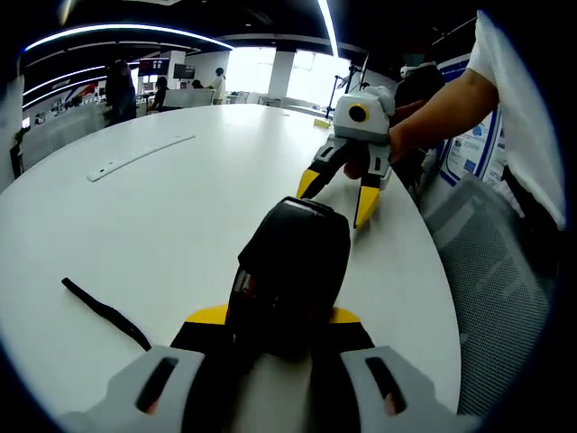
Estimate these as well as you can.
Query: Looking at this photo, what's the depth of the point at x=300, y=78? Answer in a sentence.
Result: The point at x=300, y=78 sits about 4.41 m away.
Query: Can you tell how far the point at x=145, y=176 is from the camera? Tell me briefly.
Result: Approximately 0.24 m.
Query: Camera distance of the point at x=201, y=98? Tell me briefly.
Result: Estimated at 1.64 m.
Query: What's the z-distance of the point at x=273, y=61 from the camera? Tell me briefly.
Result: About 4.23 m from the camera.
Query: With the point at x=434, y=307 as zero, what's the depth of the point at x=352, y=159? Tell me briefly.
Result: 0.11 m more distance.
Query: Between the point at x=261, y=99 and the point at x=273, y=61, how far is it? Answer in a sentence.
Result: They're about 1.41 m apart.
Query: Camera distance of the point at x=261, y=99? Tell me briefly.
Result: Roughly 4.61 m.
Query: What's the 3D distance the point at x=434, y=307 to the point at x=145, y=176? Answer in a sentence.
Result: My estimate is 0.43 m.
